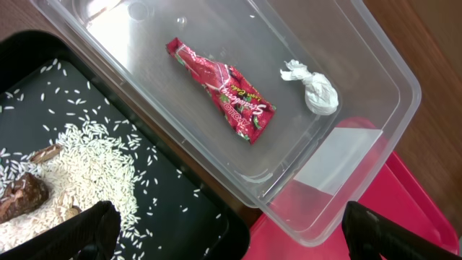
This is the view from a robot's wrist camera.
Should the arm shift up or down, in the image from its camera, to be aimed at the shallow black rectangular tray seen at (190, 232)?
down
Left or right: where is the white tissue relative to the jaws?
right
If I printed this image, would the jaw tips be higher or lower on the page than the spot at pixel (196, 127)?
lower
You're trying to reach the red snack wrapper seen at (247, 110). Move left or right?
right
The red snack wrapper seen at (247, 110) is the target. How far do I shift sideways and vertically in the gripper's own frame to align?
0.019 m right; 0.023 m down
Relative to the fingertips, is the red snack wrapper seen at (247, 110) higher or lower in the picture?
higher
